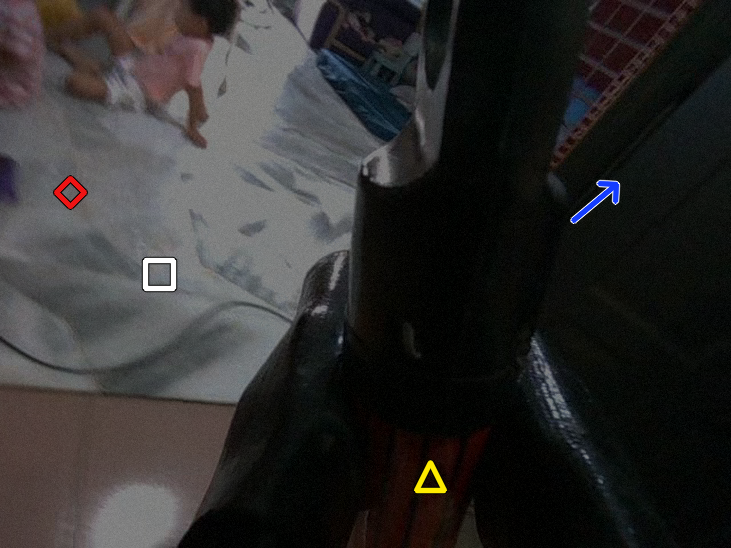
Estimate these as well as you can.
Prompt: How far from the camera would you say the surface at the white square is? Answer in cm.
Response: 115.4 cm

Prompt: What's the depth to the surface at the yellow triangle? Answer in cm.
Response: 6.3 cm

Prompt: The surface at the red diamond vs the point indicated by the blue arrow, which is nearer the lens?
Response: the point indicated by the blue arrow

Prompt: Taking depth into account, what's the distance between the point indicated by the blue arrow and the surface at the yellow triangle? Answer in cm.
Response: 96.0 cm

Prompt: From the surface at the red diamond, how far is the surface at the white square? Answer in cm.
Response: 32.7 cm

